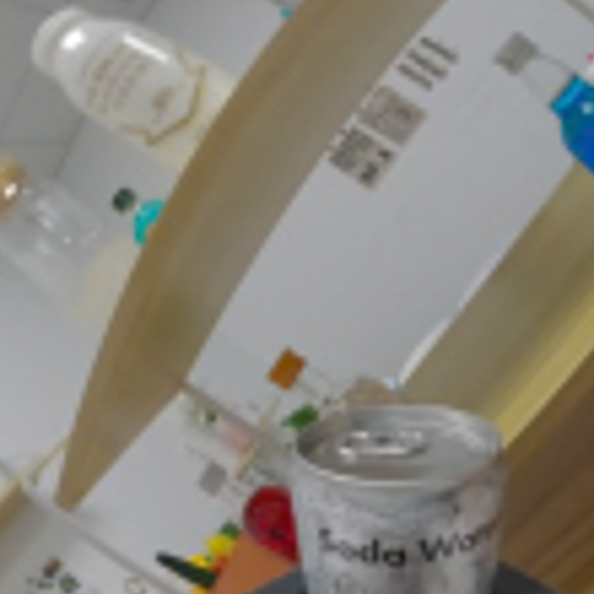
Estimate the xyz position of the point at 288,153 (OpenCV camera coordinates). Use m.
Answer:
(-0.007, -0.079, 0.254)

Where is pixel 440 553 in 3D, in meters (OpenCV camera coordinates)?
(0.025, 0.048, 0.077)

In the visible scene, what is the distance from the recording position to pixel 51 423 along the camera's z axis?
119.6 cm

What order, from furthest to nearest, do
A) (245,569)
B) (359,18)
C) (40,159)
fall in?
(40,159) > (245,569) > (359,18)

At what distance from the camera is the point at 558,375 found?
0.168 m

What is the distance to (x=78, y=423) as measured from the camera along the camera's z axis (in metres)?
0.213

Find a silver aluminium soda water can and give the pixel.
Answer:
(402,575)

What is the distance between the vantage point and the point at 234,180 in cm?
20.5

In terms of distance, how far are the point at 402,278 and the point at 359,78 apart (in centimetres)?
176.9

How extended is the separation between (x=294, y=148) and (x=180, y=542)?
1159mm

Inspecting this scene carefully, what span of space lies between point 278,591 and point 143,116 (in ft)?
0.611

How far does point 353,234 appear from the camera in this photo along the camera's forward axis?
1.994 m

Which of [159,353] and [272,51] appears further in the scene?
[159,353]

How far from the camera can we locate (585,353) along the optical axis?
15.9cm

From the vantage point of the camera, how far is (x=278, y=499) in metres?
0.243

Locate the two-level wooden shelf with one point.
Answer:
(299, 137)

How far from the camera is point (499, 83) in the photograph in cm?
170.9

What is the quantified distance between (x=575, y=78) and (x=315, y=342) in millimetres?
2011

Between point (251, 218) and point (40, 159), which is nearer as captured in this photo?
point (251, 218)
